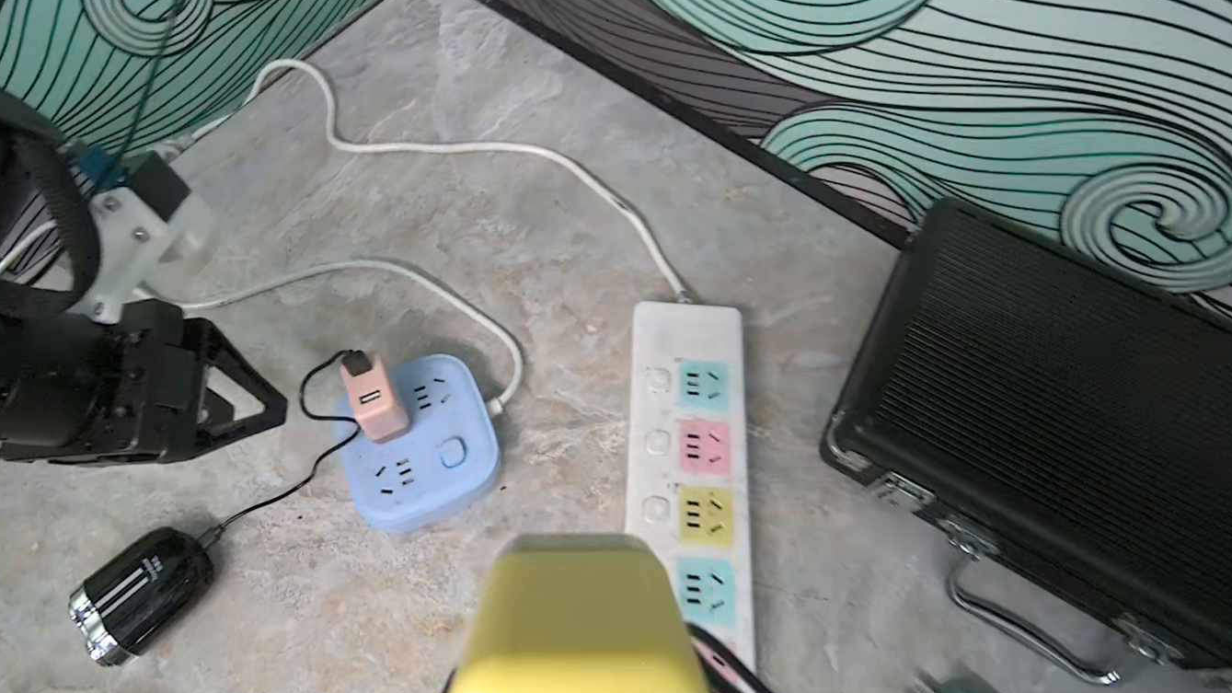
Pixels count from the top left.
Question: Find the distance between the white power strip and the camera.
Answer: 43.9 centimetres

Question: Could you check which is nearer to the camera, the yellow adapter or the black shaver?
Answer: the yellow adapter

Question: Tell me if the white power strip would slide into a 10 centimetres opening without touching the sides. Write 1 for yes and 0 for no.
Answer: 1

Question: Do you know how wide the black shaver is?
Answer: 4.9 centimetres

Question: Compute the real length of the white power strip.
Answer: 20.2 centimetres

